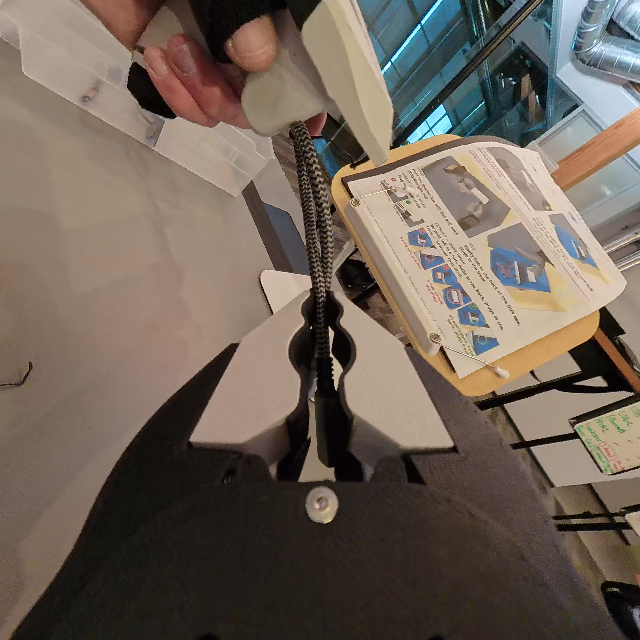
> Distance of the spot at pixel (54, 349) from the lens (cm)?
Approximately 20.8 cm.
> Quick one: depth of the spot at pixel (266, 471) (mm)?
That's 58 mm.
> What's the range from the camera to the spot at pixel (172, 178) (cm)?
The depth is 39.5 cm.
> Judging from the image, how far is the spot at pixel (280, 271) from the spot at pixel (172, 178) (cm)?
approx 20.5 cm
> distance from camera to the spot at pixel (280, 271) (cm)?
Maybe 45.8 cm.
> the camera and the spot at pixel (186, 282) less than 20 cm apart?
No
